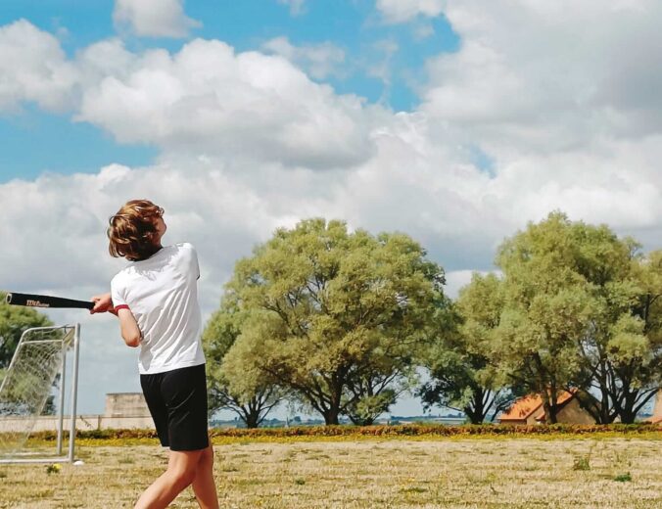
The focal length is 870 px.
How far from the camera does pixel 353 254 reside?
4953 cm

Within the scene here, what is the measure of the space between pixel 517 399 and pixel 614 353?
1506 centimetres

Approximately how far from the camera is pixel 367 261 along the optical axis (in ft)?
159

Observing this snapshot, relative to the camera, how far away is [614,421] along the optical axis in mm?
54156

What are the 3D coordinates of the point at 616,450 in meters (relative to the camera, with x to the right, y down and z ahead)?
(6.50, 4.47, 19.80)

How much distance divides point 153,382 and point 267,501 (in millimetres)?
4404

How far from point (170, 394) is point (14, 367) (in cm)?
980

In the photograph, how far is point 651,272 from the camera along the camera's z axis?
51.5 meters

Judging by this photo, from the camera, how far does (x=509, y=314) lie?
159 ft

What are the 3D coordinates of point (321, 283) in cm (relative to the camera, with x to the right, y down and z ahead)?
(-54, 169, 5081)

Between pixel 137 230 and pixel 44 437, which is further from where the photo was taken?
pixel 44 437

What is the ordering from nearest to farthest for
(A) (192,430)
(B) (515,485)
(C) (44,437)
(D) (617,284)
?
1. (A) (192,430)
2. (B) (515,485)
3. (C) (44,437)
4. (D) (617,284)

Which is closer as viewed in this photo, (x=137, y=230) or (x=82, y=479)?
(x=137, y=230)

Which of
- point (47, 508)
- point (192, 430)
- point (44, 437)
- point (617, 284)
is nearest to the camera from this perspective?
point (192, 430)

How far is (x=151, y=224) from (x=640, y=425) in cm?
3740

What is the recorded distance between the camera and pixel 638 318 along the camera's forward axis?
4969 cm

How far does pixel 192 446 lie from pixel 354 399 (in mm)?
50444

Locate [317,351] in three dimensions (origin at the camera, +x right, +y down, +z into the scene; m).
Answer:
(-0.73, 5.41, 48.22)

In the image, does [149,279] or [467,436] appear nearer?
[149,279]

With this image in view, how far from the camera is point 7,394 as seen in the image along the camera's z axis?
532 inches

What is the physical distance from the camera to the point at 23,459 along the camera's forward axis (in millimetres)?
15930

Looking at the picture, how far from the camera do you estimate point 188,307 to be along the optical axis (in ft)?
16.7

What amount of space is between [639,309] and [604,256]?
4289 millimetres
